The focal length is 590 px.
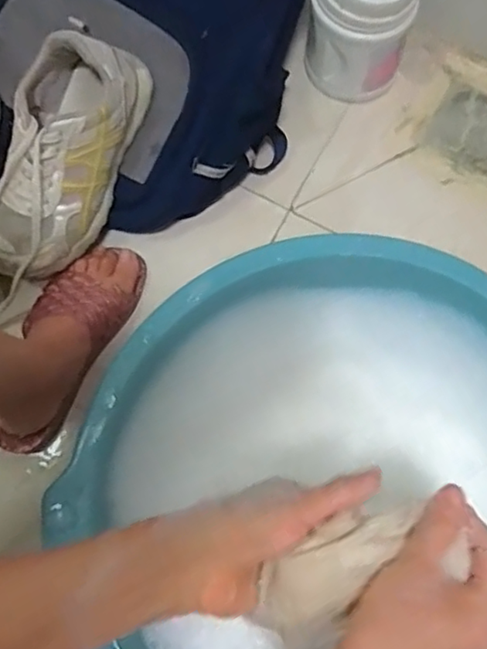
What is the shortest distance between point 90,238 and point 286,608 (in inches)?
17.23

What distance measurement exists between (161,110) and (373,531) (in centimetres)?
49.3

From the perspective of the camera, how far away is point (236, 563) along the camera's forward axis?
1.064ft

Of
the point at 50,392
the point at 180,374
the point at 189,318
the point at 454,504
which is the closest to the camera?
the point at 454,504

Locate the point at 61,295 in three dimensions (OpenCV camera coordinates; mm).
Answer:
(-185, -30, 627)

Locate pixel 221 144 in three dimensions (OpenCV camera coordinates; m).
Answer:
(-0.022, -0.186, 0.613)

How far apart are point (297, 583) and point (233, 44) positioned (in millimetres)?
526

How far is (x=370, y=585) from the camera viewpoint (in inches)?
12.88

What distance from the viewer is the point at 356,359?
51.5cm

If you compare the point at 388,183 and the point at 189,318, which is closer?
the point at 189,318

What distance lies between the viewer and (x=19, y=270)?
0.608 metres

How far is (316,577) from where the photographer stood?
0.327 m

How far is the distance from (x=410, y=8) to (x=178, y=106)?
0.843ft

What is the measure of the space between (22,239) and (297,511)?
408 millimetres

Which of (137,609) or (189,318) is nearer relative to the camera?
(137,609)

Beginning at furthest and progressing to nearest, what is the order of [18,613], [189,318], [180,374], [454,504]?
[180,374]
[189,318]
[454,504]
[18,613]

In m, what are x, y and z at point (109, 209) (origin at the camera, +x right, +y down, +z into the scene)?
(-0.140, -0.122, 0.642)

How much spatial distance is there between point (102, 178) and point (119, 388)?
25.3 cm

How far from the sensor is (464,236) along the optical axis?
0.663 m

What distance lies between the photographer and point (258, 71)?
611 mm

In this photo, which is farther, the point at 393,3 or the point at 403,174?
the point at 403,174

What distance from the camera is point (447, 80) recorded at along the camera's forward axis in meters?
0.709

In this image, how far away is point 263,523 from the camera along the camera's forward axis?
329mm
